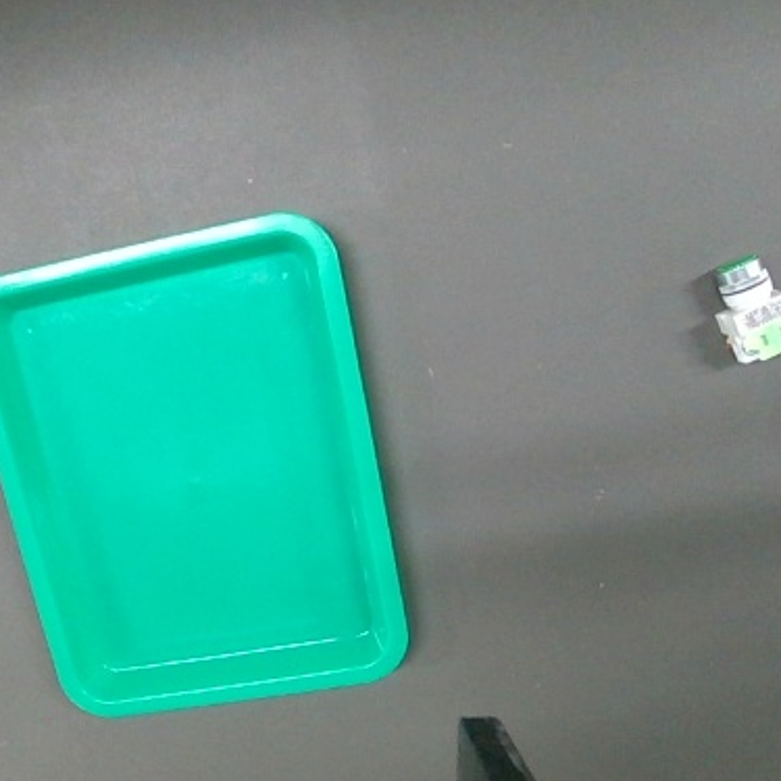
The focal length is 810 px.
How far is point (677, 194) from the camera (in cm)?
50.9
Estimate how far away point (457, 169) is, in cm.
52.0
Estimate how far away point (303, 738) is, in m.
0.628
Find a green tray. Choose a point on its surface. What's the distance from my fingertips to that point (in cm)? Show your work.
Where the fingertips would meet: pixel (226, 774), depth ≈ 16.4 cm
Green tray: pixel (171, 388), depth ≈ 57.4 cm
Forward = object depth − fingertip depth = 57.4 − 16.4 = 41.0 cm
Right of the fingertips ≈ -6.4 cm
Down from the fingertips ≈ -12.0 cm
Total distance = √(forward² + right² + down²) = √(41.0² + (-6.4)² + (-12.0)²) = 43.2 cm
